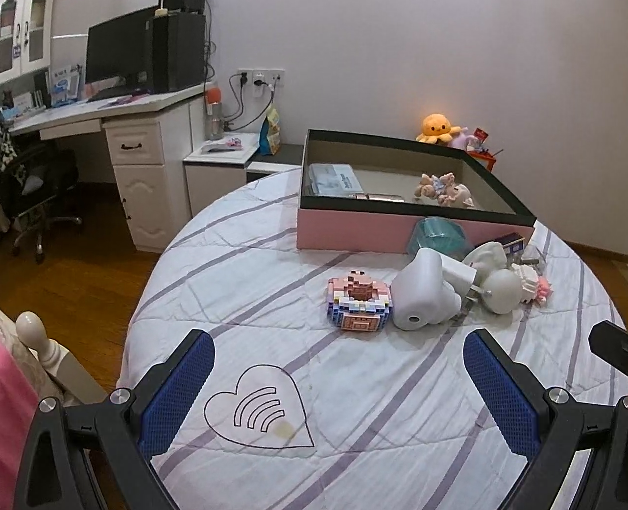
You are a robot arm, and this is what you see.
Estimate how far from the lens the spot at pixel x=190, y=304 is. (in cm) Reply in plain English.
The distance from the camera to the spot at pixel x=190, y=304 is 23.4 centimeters.
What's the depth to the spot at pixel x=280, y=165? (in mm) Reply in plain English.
From the viewpoint of this photo, the spot at pixel x=280, y=165 is 1250 millimeters away.
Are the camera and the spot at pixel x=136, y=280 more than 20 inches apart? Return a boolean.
True
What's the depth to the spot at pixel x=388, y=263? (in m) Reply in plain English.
From the viewpoint of this photo, the spot at pixel x=388, y=263 is 0.297 meters away.
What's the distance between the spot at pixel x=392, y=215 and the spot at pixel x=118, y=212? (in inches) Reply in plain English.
Taking depth into account, the spot at pixel x=392, y=215 and the spot at pixel x=118, y=212 are 74.0 inches apart.
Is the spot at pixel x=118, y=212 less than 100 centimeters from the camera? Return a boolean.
False
